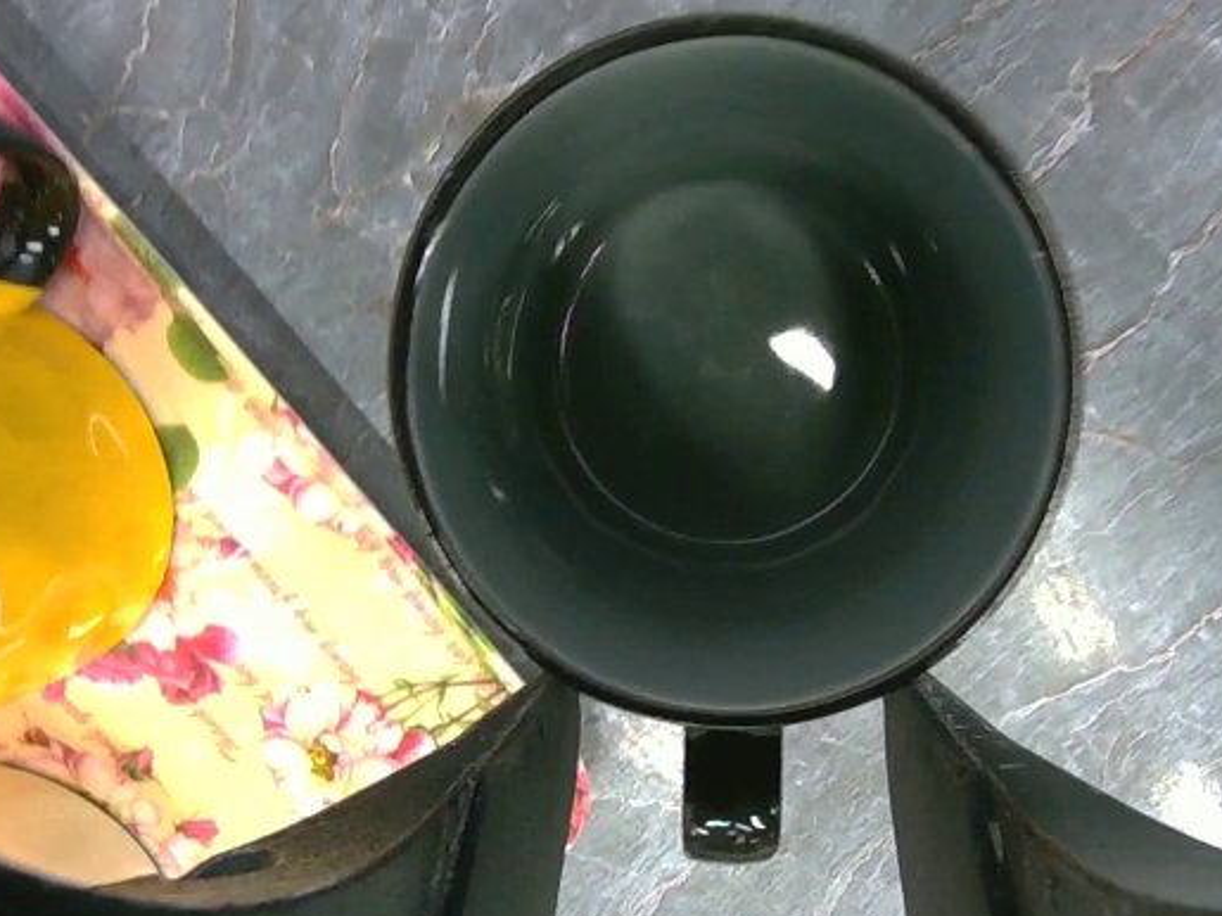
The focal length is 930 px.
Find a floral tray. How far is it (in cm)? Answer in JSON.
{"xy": [297, 663], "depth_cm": 21.2}
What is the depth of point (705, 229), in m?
0.15
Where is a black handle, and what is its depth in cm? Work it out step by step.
Position in the image: (20, 247)
Endpoints: (24, 134), (24, 283)
Apparent span = 283 − 134 = 149 px
Physical span ≈ 2.8 cm
Distance = focal length × physical span / apparent span = 930 × 2.8 / 149 = 17.5 cm
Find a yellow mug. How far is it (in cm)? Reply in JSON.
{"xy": [72, 504], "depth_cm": 16.9}
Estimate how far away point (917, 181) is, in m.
0.13
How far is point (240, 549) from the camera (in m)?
0.20
